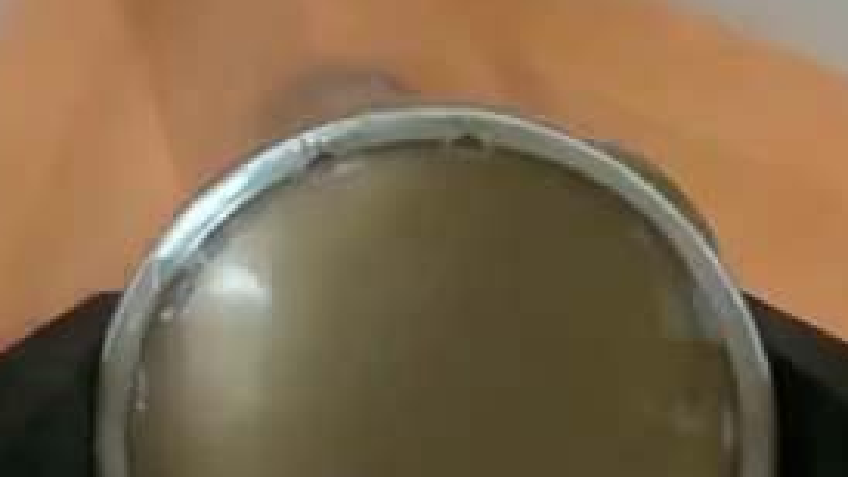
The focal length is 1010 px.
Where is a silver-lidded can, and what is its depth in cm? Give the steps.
Location: (434, 435)
Edges: (100, 410), (771, 403)
Size in the image = √((771 − 100)² + (410 − 403)²) = 671 px
Real size ≈ 5.8 cm
Depth = focal length × real size ÷ size in the image = 1010 × 5.8 ÷ 671 = 8.7 cm
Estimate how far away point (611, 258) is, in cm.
8.8
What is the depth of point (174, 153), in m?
0.271
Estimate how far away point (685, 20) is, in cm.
27.6
